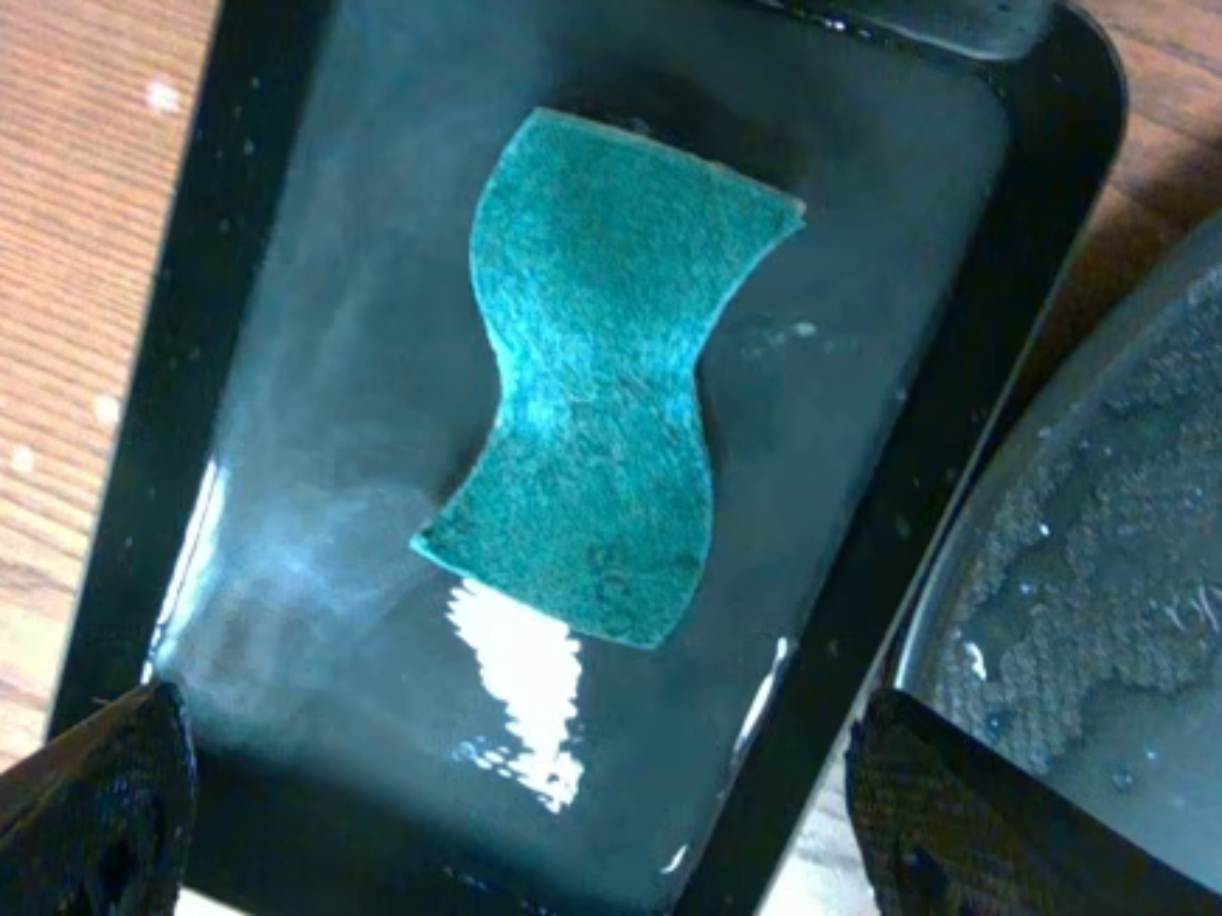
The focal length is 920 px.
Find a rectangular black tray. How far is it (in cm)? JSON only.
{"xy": [478, 762], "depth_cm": 26.9}
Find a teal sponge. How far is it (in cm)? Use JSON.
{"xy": [622, 237], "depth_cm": 20.4}
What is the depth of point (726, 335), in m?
0.234
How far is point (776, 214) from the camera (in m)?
0.200
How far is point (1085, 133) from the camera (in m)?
0.187
